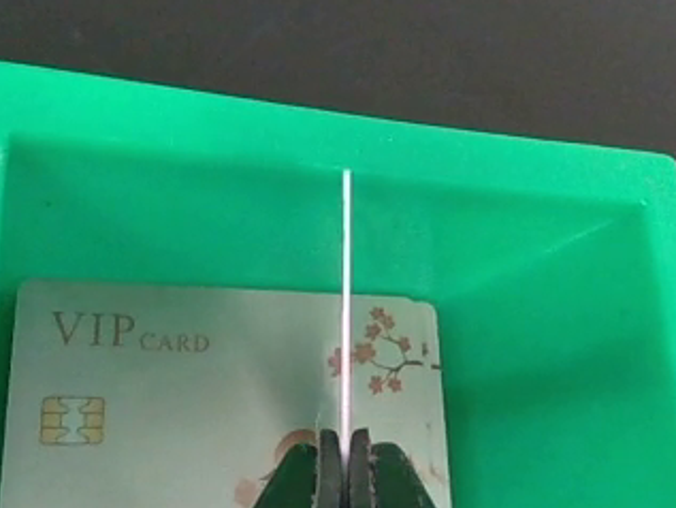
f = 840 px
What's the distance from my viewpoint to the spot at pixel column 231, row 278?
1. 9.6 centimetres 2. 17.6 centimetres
2

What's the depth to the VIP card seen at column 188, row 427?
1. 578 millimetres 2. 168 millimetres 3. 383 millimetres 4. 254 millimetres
2

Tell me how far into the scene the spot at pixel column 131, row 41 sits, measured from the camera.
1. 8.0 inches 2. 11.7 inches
1

